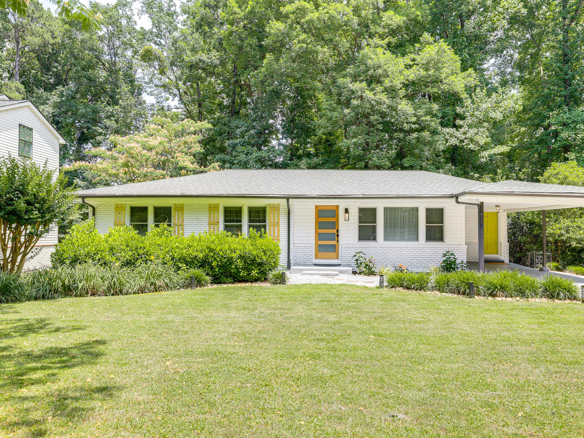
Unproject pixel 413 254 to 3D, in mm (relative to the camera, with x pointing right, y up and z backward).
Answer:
(4246, -1243, -11431)

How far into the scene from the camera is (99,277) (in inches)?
324

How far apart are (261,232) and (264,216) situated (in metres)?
2.41

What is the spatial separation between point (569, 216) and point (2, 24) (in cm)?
3829

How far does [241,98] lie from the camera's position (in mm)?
25969

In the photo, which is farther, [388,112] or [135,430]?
[388,112]

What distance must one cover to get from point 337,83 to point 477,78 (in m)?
8.82

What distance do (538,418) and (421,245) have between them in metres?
8.90

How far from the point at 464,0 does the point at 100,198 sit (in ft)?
76.8

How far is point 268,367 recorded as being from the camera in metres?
3.90

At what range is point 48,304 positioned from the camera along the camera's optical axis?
23.1ft

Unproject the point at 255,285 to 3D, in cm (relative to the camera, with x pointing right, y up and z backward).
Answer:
(-97, -182, -907)

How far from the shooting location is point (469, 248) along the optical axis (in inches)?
525

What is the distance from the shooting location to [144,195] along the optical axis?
11.4 meters

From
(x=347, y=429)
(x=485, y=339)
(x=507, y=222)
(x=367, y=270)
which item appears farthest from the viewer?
(x=507, y=222)

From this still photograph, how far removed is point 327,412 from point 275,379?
801 millimetres

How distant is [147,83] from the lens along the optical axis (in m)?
28.0

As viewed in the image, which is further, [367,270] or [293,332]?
[367,270]

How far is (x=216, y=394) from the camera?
3291 millimetres

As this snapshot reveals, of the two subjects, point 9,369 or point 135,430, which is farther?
point 9,369

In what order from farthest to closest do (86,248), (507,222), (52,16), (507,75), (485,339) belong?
(52,16)
(507,75)
(507,222)
(86,248)
(485,339)

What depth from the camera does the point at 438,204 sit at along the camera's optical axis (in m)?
11.3

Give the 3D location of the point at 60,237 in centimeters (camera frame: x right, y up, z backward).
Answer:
(-1243, -101, -1834)
